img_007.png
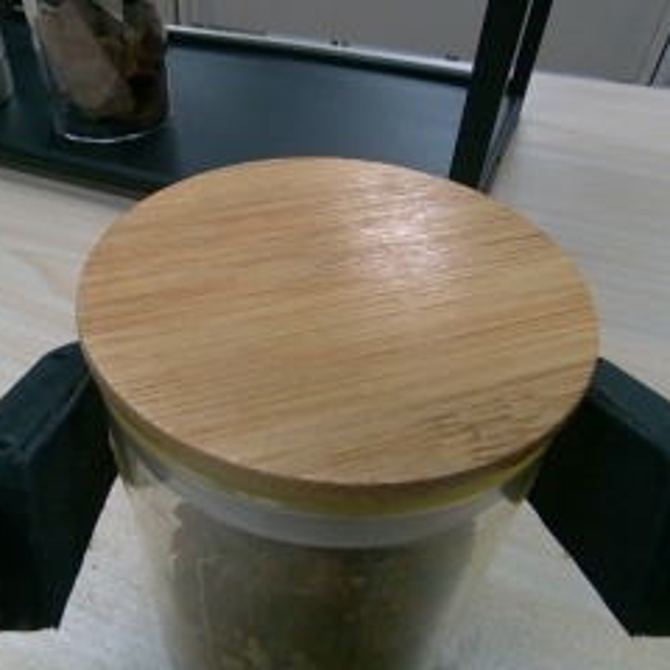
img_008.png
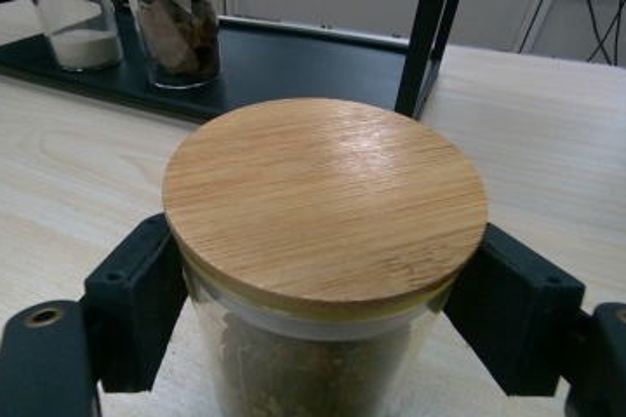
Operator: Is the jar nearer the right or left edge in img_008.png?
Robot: Left.
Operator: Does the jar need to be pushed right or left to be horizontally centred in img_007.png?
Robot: Right.
